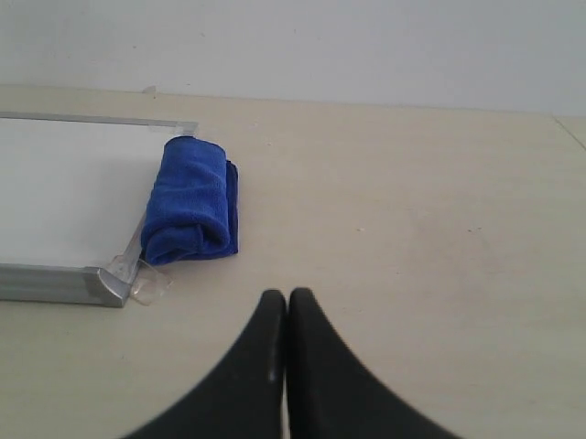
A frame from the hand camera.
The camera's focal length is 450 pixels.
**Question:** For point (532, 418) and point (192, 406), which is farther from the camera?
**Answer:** Point (532, 418)

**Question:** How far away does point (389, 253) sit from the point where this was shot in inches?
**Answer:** Around 15.9 inches

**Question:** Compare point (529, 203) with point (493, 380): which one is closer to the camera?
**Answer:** Point (493, 380)

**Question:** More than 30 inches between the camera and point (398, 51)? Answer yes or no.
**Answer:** No

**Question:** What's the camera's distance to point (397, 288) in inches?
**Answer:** Around 14.5 inches

